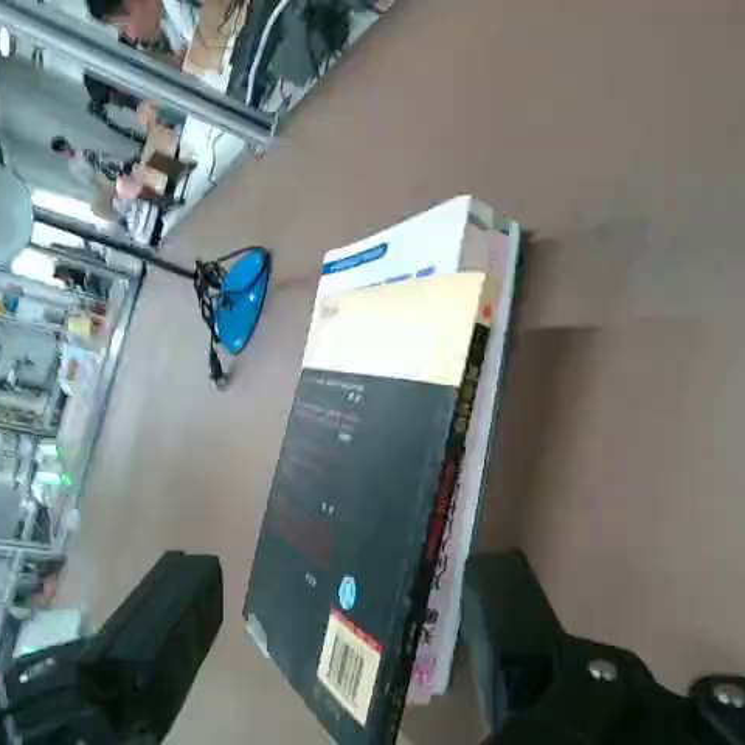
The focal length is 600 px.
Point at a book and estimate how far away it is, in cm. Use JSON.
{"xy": [373, 443], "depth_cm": 28.4}
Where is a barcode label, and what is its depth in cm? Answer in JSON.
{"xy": [349, 655], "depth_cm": 25.8}
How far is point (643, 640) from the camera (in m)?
0.209
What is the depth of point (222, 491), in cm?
66.8
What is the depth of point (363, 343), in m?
0.316
